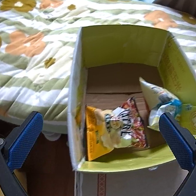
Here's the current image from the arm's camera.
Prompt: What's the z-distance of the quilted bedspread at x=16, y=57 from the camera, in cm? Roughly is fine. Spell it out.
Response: sixty-three centimetres

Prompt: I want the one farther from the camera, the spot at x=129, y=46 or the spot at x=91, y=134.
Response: the spot at x=129, y=46

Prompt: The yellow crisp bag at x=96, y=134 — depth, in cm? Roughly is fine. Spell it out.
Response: twenty-seven centimetres

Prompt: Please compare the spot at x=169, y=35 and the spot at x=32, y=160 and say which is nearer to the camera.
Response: the spot at x=169, y=35

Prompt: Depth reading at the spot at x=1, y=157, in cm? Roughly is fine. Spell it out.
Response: six centimetres

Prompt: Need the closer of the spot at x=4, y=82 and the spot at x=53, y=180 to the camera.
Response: the spot at x=4, y=82

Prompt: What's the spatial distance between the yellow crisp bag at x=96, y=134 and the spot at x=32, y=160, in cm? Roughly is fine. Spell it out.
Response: ninety-three centimetres

